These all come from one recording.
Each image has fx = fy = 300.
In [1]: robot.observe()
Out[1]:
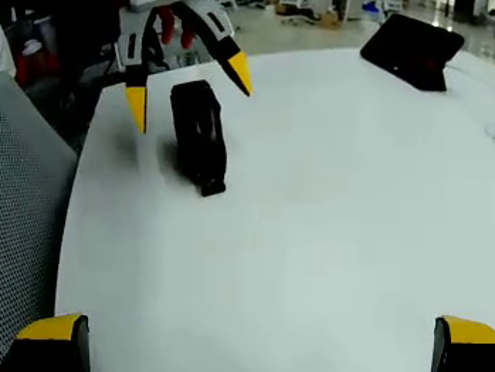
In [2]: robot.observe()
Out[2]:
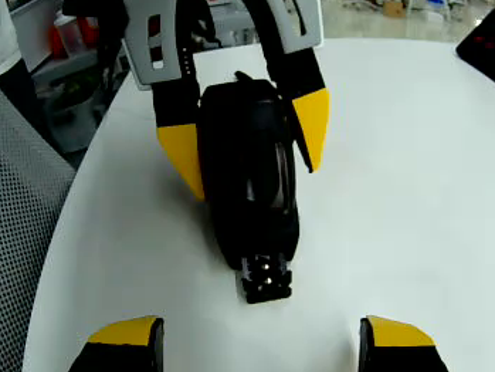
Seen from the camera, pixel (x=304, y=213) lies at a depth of 0.203 meters.
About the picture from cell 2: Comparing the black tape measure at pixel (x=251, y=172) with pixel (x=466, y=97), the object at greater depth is pixel (x=466, y=97).
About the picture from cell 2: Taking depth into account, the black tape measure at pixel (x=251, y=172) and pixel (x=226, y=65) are 0.355 meters apart.
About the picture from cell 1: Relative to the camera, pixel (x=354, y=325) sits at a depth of 0.170 meters.
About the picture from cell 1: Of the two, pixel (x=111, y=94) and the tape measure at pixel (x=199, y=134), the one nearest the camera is the tape measure at pixel (x=199, y=134).
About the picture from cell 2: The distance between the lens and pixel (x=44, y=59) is 0.992 meters.
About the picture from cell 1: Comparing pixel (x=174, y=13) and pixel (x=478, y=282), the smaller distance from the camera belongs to pixel (x=478, y=282).
